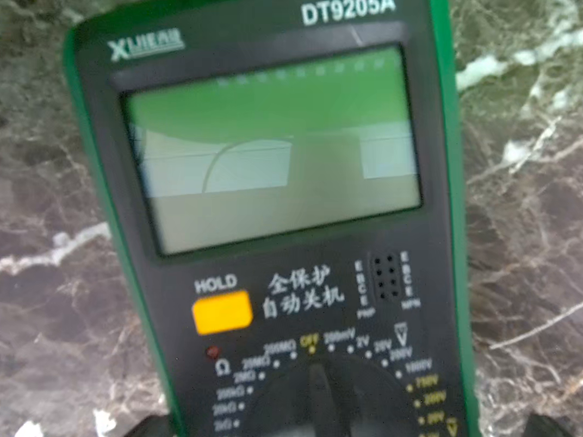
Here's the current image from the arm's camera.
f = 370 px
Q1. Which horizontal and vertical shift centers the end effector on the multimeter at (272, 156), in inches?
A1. left: 0.7; up: 2.5

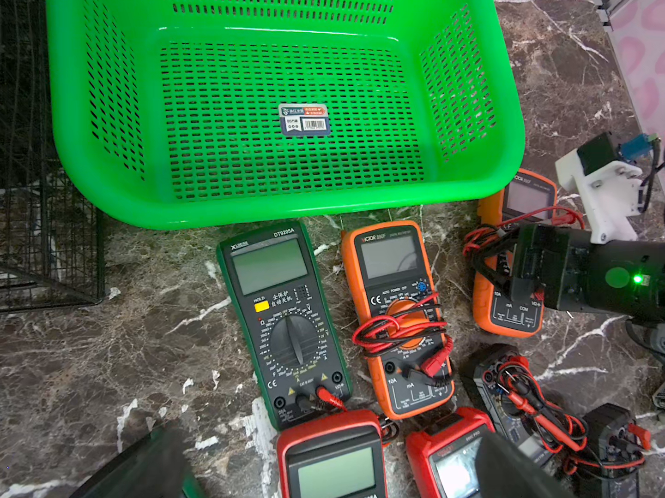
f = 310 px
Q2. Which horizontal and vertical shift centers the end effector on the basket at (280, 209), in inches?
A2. left: 1.4; up: 1.0

